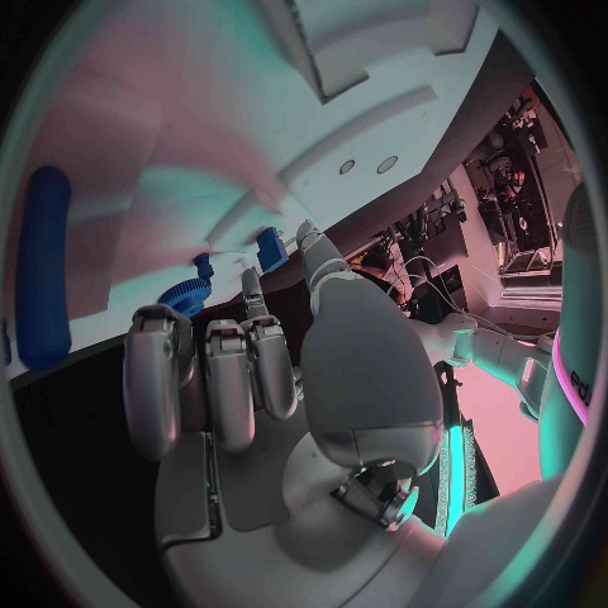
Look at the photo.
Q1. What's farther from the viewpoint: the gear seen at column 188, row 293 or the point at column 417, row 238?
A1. The point at column 417, row 238.

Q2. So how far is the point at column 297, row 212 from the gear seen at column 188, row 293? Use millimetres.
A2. Around 121 mm.

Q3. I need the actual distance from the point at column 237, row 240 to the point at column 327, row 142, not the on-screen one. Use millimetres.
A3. Around 84 mm.

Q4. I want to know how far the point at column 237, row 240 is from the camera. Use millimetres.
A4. Around 123 mm.

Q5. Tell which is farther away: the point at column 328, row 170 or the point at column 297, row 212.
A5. The point at column 297, row 212.

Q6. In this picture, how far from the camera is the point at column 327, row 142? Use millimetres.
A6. Around 81 mm.

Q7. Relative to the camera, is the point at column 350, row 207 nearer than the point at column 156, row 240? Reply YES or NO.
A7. NO.

